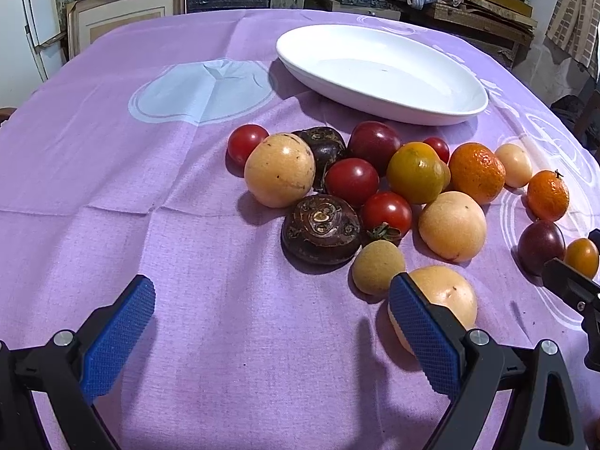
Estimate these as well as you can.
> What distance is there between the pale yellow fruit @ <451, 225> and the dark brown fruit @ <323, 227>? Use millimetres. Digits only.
76
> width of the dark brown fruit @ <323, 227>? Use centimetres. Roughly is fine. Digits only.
4
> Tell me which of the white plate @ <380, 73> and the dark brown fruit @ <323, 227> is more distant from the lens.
white plate
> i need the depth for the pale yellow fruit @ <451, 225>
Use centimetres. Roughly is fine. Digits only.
14
